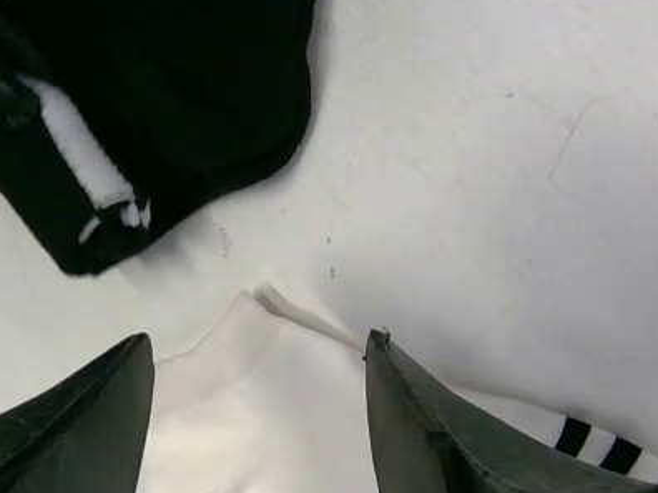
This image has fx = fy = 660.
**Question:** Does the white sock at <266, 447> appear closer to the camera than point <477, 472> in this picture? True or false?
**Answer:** False

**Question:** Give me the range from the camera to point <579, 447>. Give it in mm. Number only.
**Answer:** 190

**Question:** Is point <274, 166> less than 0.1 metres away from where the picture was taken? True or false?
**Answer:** False

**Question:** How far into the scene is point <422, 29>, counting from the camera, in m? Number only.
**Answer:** 0.167

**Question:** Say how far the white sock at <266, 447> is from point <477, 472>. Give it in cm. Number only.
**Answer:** 15.4

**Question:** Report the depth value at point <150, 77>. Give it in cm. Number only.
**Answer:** 18.4

